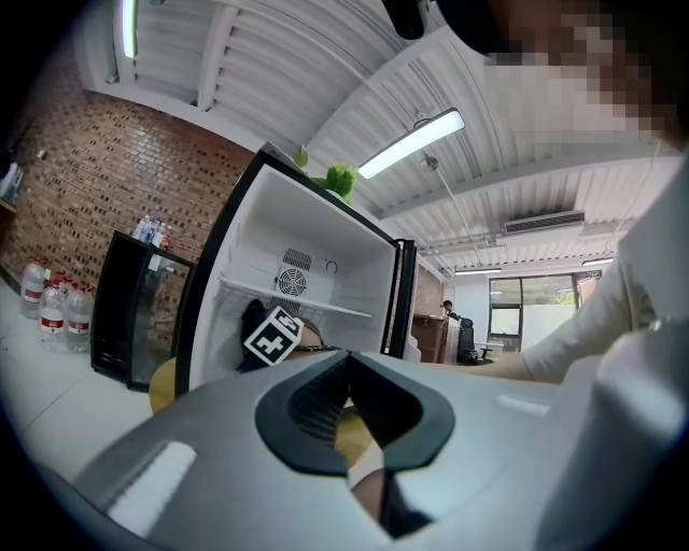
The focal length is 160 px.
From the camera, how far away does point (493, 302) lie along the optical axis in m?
3.262

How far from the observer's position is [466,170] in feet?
5.343

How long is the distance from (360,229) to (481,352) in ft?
10.731

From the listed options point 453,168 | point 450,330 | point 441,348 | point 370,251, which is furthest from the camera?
point 453,168

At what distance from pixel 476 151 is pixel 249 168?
7.668 ft

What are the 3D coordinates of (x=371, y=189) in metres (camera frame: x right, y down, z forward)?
(0.380, -1.326, 2.417)

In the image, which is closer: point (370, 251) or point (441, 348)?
point (370, 251)

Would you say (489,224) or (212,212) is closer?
(212,212)

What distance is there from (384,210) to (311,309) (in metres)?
2.766

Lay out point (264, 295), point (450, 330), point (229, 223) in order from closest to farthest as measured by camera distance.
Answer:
point (229, 223)
point (264, 295)
point (450, 330)

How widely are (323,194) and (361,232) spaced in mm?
133

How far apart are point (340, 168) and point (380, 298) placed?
38.9 cm

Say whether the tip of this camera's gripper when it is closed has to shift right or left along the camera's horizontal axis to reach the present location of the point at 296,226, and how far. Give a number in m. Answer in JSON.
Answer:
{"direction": "left", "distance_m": 0.141}

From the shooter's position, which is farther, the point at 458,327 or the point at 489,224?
the point at 489,224

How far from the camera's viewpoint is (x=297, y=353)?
0.884 feet

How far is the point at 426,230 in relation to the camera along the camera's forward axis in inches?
120.84

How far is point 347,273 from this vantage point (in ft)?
1.786

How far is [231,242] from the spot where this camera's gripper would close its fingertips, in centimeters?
24.4

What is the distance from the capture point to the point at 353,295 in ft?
1.621

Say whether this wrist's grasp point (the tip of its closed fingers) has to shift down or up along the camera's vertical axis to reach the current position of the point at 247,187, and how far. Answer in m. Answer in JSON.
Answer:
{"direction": "up", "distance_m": 0.187}

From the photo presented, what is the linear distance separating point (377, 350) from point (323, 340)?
205 millimetres

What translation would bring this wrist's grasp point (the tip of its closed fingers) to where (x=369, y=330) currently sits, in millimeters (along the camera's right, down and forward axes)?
(49, 96, 299)

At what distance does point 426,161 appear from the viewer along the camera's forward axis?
1371 millimetres

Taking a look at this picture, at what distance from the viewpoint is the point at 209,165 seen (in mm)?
1249

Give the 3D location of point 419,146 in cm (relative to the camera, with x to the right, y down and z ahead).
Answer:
(64.5, -114.8, 119.6)

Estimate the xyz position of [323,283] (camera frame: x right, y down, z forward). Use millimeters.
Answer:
(-79, 33, 524)

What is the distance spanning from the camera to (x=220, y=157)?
1.317 metres
